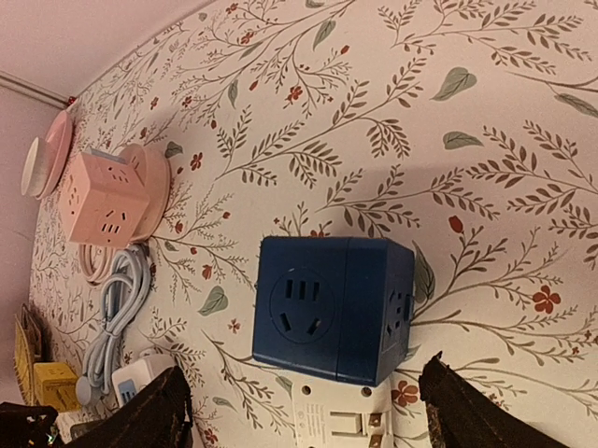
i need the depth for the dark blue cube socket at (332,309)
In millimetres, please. 120
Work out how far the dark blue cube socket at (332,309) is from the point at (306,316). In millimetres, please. 12
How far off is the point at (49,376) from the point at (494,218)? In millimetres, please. 533
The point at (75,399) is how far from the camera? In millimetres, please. 336
